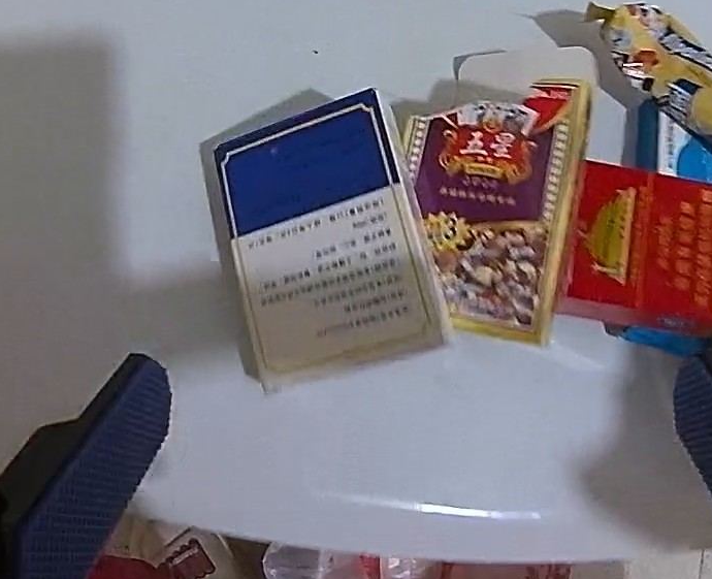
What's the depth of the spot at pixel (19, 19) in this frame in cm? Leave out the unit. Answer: 21.6
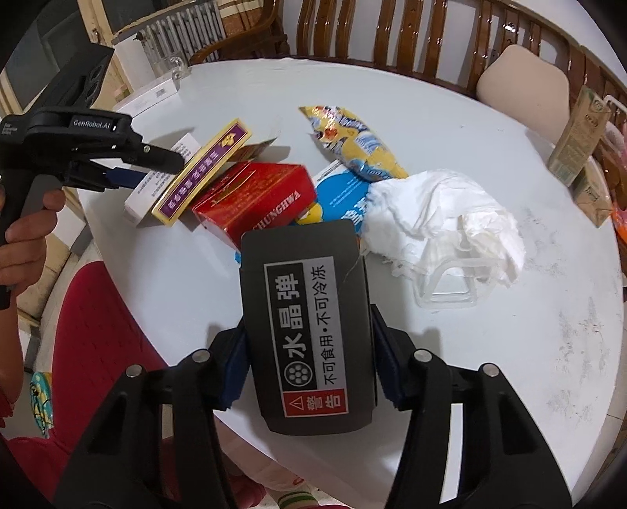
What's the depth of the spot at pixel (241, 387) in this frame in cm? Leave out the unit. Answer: 7.7
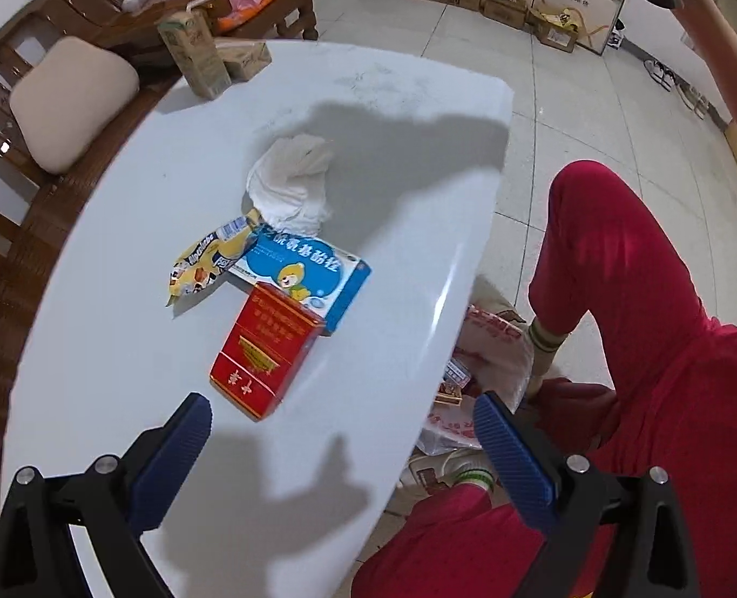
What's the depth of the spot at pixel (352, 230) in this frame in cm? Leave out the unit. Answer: 28.4
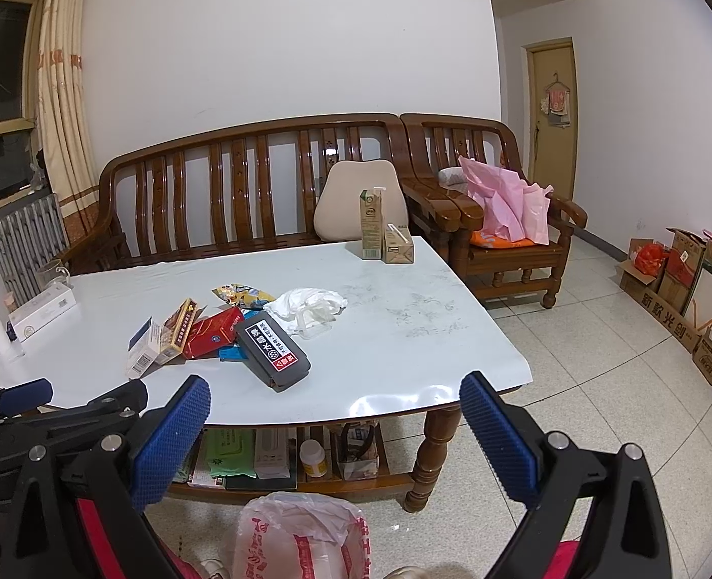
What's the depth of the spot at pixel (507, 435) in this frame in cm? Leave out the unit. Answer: 7.5
